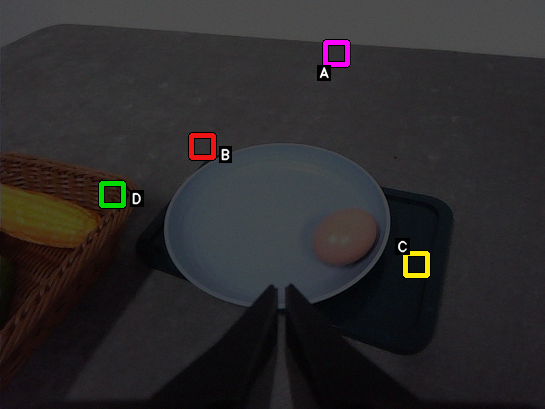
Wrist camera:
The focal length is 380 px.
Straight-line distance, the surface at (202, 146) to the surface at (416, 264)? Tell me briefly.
The surface at (202, 146) and the surface at (416, 264) sit about 11 in from each other.
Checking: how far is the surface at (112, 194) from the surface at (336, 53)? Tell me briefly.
distance from the surface at (112, 194) to the surface at (336, 53) is roughly 18 in
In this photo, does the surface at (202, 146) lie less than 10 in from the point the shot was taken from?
No
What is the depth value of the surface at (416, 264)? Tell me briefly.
The camera sees the surface at (416, 264) at a depth of 13 in.
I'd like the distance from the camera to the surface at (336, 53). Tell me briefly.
Looking through the camera, the surface at (336, 53) is about 25 in away.
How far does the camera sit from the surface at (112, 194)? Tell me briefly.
The camera sees the surface at (112, 194) at a depth of 14 in.
